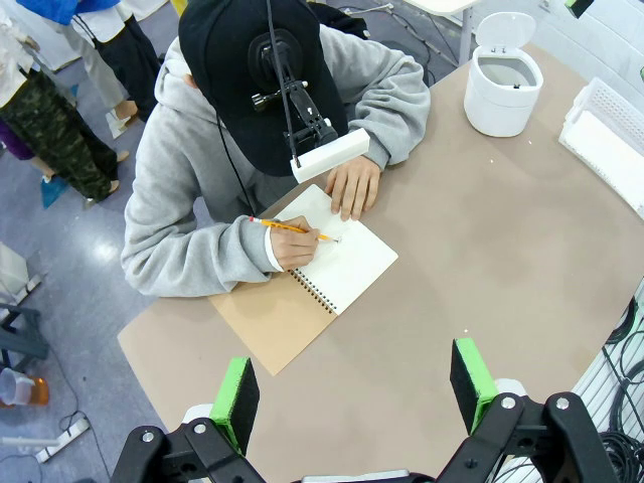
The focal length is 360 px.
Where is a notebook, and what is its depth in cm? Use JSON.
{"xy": [278, 316], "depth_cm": 57.8}
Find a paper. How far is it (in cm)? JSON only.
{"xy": [343, 269], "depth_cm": 59.2}
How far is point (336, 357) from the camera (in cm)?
54.1
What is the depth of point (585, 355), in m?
0.47
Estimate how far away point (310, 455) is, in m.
0.49
